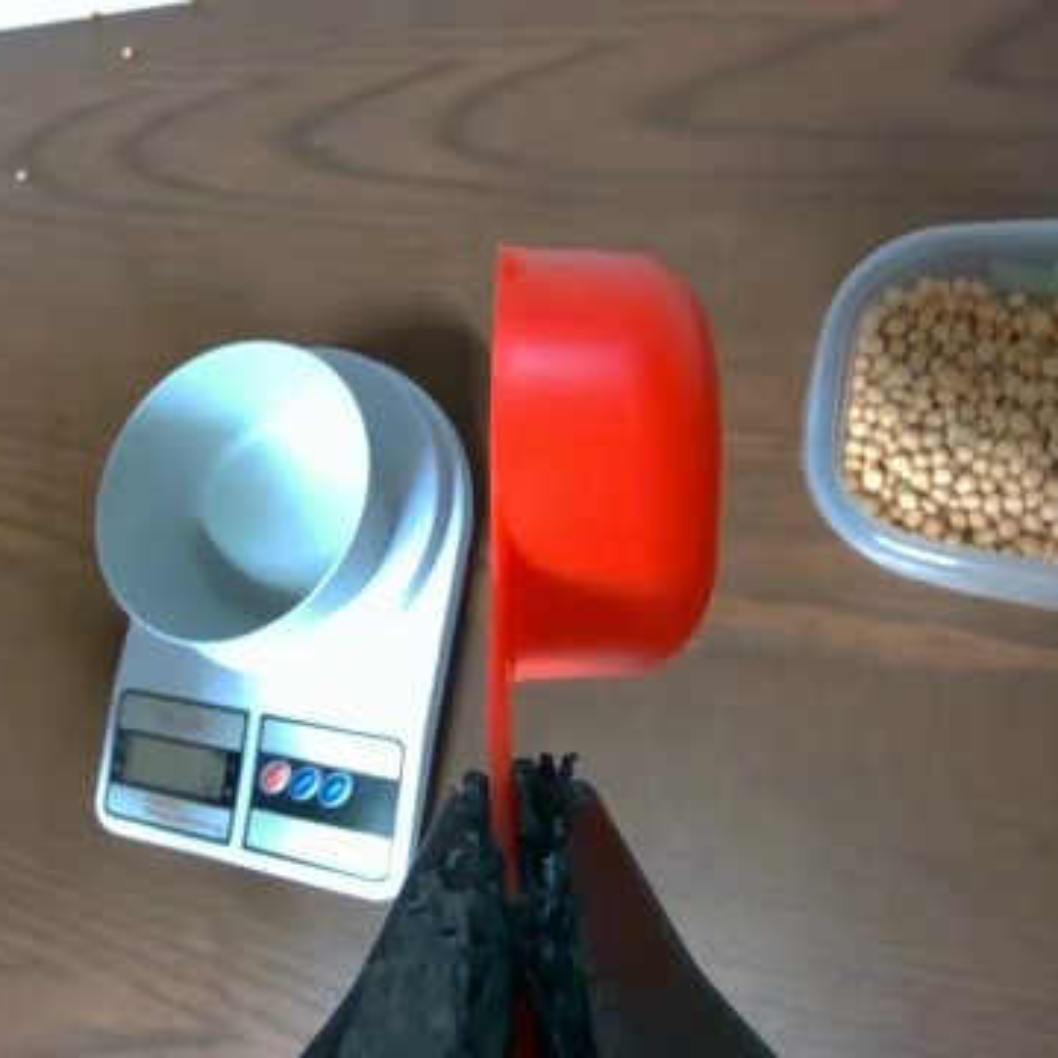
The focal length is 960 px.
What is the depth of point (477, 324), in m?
0.439
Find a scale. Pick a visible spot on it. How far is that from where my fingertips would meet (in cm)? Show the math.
Where the fingertips would meet: pixel (490, 874), depth: about 9.5 cm
Scale: pixel (271, 730), depth: about 39.5 cm
Ahead = object depth - fingertip depth = 39.5 - 9.5 = 30.0 cm
Right of the fingertips: about -9.1 cm
Down from the fingertips: about 5.1 cm
Straight-line distance = sqrt(ahead^2 + right^2 + down^2) = sqrt(30.0^2 + (-9.1)^2 + 5.1^2) = 31.8 cm
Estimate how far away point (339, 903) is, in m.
0.386
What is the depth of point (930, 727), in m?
0.334
